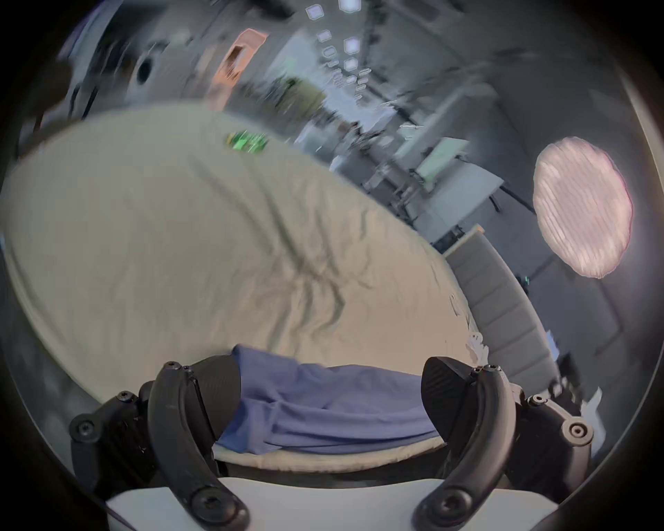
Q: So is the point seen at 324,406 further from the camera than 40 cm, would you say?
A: No.
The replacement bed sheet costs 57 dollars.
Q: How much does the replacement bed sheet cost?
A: 57 dollars
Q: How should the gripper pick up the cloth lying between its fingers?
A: Pinch a fold of the cloth gently and lift it slowly so it doesn't drag the sheet beneath it.
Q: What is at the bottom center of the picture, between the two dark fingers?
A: It is a piece of blue fabric with soft folds.
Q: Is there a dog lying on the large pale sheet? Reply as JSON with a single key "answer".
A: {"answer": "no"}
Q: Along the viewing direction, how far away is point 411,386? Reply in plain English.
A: Its depth is about 33.8 cm.
